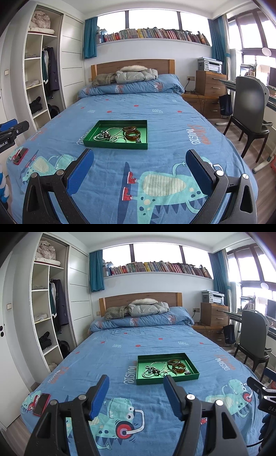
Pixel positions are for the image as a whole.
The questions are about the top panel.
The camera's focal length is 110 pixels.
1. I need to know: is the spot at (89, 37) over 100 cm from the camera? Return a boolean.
True
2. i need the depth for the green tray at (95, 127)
Approx. 59 cm.
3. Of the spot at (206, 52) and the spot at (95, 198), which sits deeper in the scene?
The spot at (206, 52).
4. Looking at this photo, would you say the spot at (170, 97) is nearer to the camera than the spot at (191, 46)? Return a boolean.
True
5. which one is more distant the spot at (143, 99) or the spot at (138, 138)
The spot at (143, 99).
